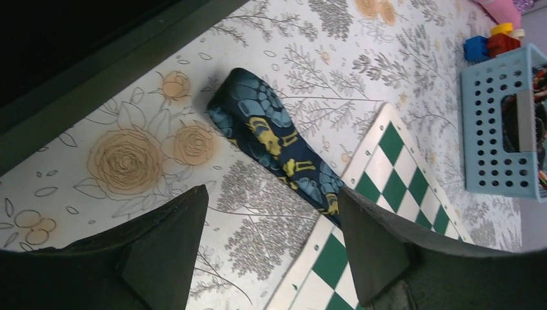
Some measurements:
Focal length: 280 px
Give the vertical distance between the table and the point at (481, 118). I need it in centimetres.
2.8 cm.

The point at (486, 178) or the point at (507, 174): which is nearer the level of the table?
The point at (486, 178).

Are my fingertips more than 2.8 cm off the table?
Yes.

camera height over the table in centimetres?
18.0 cm.

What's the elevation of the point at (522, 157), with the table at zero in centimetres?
7.1 cm.

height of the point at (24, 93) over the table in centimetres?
7.5 cm.

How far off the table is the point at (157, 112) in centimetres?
0.0 cm.

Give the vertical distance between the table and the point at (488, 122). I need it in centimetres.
3.5 cm.

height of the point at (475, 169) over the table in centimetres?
1.6 cm.

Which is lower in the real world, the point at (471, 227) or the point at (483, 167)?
The point at (471, 227).

